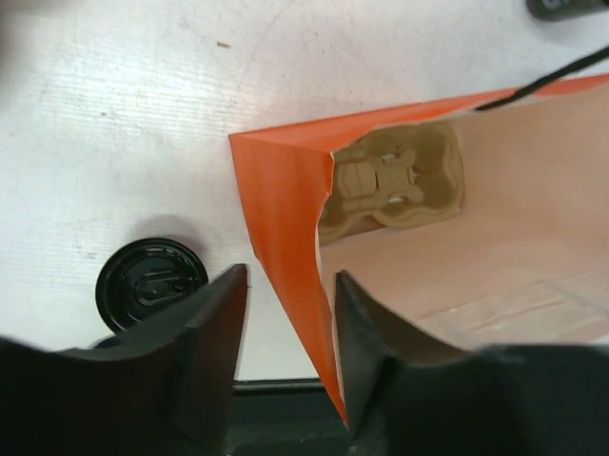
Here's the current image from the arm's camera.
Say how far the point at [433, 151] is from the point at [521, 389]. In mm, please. 348 millimeters or so.
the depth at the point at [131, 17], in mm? It's roughly 317 millimeters from the lens.
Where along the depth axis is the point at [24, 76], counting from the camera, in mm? Depth: 306 millimeters.
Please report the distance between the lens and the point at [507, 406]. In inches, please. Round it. The depth is 1 inch.
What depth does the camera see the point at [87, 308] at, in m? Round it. 0.36 meters or so.
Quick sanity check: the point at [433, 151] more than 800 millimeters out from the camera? No.
